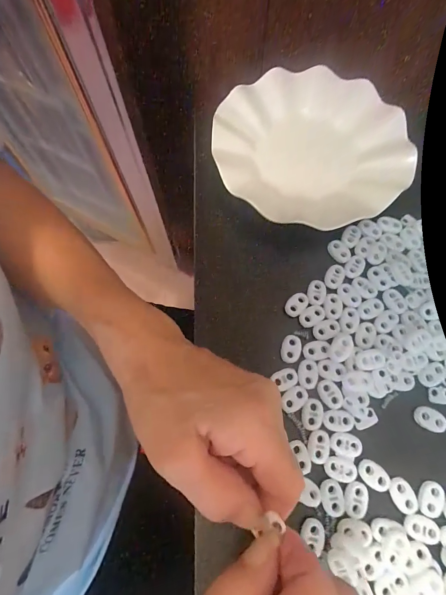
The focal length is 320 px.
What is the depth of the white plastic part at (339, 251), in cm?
28.4
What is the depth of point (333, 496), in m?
0.217
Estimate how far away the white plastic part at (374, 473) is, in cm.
22.5
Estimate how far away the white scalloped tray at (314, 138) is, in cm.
31.7
